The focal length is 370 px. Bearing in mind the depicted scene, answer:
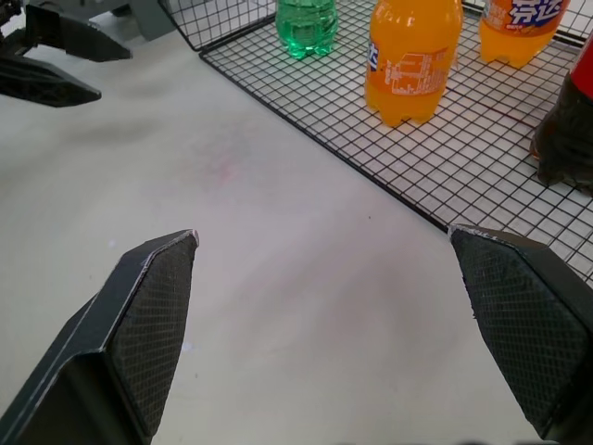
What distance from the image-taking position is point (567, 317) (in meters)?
0.061

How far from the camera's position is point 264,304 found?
223mm

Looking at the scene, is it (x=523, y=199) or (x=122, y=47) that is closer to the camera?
(x=523, y=199)

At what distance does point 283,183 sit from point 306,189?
0.020 meters

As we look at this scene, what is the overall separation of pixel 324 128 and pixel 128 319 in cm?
27.2

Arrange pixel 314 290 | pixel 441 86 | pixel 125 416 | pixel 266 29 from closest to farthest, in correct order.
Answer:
pixel 125 416
pixel 314 290
pixel 441 86
pixel 266 29

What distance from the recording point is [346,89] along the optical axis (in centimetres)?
34.1

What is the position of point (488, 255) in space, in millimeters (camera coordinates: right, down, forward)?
(46, 8, 84)

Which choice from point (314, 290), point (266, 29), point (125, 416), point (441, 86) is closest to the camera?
point (125, 416)

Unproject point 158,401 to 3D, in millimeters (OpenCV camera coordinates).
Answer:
(-26, 35, 71)

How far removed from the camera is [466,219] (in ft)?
0.796

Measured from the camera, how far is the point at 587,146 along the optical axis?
0.710 feet

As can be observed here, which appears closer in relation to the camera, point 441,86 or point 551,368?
point 551,368

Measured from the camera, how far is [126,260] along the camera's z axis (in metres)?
0.076

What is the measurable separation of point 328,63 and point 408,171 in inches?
6.37

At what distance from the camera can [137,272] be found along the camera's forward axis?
0.233 feet

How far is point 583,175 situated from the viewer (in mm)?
227

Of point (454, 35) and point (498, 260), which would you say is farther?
point (454, 35)

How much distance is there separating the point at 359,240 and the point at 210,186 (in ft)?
0.405

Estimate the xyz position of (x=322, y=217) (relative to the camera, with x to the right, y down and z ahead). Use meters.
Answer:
(0.022, -0.003, 0.260)

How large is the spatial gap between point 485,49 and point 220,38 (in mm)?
276

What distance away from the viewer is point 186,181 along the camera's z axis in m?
0.293

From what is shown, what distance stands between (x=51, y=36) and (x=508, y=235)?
33.8cm
